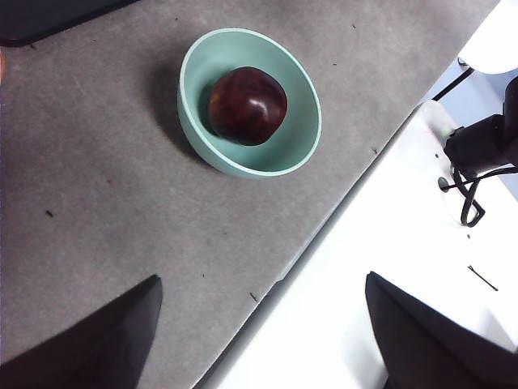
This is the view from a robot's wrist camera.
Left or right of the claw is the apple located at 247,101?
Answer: Left.
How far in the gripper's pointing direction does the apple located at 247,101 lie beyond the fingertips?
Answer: Around 17.7 cm.
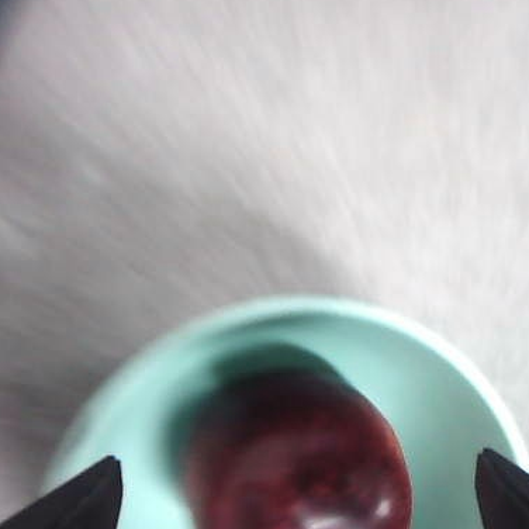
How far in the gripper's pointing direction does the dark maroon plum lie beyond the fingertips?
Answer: Around 2.0 cm.
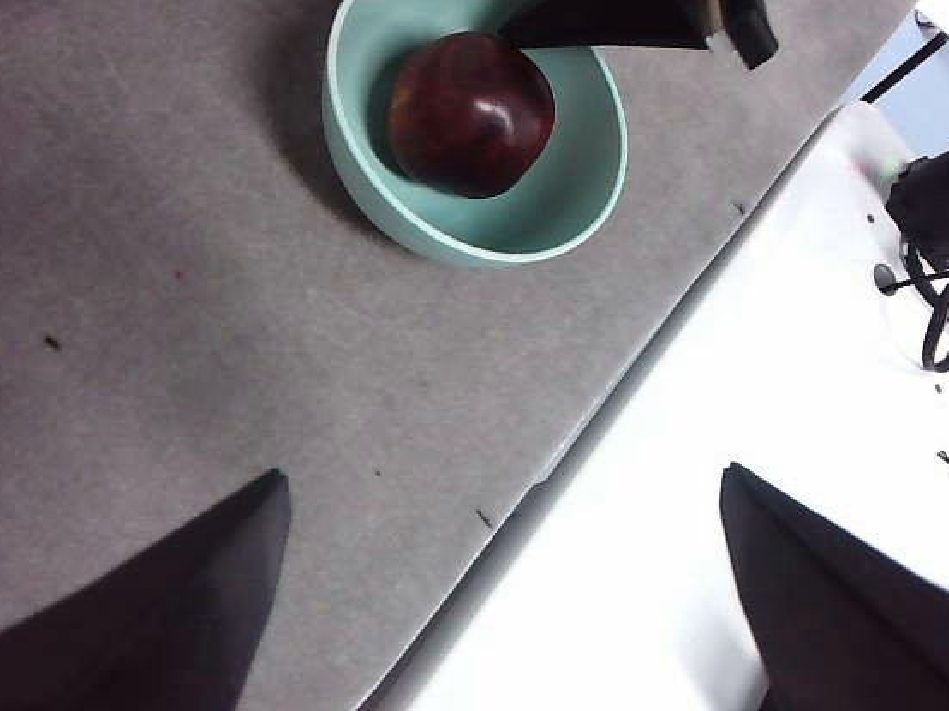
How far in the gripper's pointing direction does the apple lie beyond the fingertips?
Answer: Around 17.5 cm.
